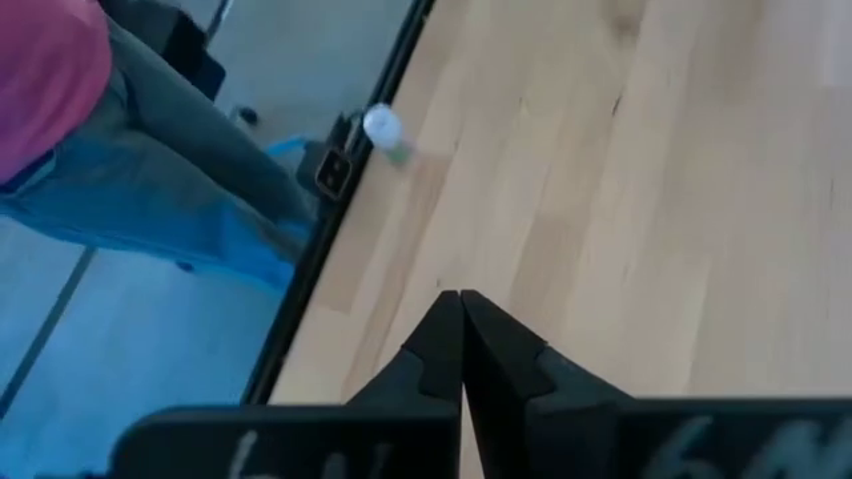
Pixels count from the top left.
For the small whitish medicine bottle, the width is 3.1 cm.
The estimated length of the small whitish medicine bottle is 6.5 cm.
The small whitish medicine bottle is at a depth of 41.1 cm.
